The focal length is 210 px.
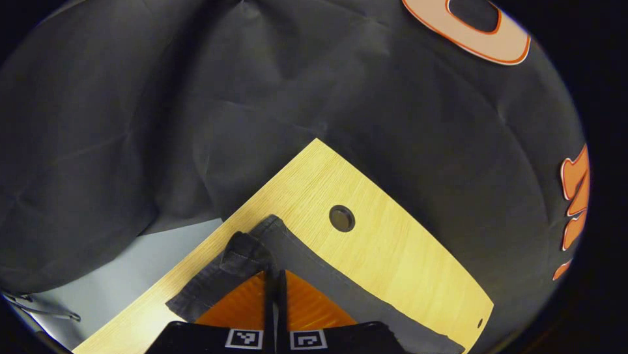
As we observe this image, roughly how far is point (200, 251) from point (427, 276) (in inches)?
19.81

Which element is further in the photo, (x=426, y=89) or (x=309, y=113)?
(x=309, y=113)

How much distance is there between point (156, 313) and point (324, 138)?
543 mm

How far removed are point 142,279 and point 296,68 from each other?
1.146 metres

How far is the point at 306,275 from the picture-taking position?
0.934 ft

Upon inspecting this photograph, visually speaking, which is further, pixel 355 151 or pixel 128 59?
pixel 355 151

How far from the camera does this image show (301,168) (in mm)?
417

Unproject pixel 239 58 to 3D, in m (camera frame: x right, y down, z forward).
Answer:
(-0.172, -0.347, 0.426)

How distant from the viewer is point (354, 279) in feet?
1.047

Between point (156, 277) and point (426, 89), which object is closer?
point (426, 89)

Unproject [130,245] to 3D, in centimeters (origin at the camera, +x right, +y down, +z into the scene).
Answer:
(-87.6, 38.3, 66.8)

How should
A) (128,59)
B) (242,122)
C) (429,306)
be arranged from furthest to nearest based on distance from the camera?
(242,122)
(429,306)
(128,59)

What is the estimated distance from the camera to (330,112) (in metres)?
0.483

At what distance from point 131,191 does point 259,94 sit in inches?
21.15

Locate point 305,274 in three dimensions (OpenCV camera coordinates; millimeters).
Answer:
(-7, 167, 285)

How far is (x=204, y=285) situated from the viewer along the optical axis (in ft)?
0.650

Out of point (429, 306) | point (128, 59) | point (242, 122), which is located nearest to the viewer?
point (128, 59)

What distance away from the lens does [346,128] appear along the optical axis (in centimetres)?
48.8

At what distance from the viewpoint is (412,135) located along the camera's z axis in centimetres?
40.7

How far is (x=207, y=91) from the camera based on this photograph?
0.467 meters

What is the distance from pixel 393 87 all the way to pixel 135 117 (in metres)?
0.579

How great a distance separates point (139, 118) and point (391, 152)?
0.608m

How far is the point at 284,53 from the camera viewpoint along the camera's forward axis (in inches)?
16.32
